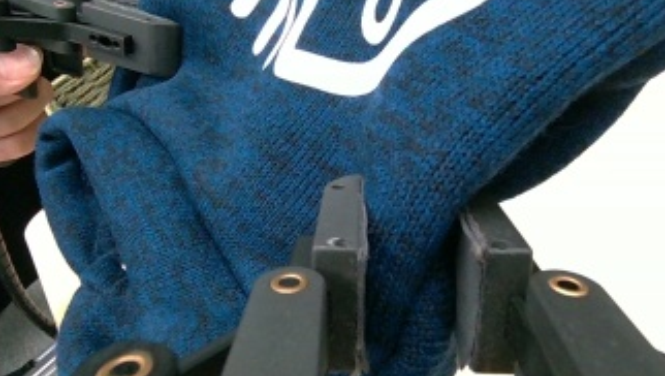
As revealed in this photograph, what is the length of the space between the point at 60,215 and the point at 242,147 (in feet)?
0.301

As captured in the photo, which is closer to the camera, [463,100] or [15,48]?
[463,100]

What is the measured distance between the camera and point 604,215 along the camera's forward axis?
28.9cm

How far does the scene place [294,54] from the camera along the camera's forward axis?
143mm

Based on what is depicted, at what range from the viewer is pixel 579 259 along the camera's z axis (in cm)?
27.9

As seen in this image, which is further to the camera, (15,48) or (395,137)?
(15,48)

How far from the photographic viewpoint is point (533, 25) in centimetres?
7.4

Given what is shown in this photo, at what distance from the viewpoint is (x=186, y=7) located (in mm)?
190

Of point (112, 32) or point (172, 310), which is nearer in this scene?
point (172, 310)

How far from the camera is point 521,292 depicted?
0.071 m

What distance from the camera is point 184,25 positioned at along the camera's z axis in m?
0.193

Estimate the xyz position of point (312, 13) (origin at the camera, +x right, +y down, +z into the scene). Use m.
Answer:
(-0.006, -0.054, 0.138)

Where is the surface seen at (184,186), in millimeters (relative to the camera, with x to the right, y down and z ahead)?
(-52, 0, 161)

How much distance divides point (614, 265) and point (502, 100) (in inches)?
9.87

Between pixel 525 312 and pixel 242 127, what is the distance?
0.110m

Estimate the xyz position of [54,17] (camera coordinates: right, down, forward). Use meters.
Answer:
(-0.112, -0.069, 0.185)

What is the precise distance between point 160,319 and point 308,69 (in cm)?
8.4

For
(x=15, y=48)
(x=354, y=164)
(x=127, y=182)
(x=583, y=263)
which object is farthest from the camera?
(x=583, y=263)

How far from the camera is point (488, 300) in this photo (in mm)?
71

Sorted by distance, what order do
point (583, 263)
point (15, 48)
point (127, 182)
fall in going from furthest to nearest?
1. point (583, 263)
2. point (15, 48)
3. point (127, 182)

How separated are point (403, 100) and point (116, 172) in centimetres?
12.3

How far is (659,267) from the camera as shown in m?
0.259
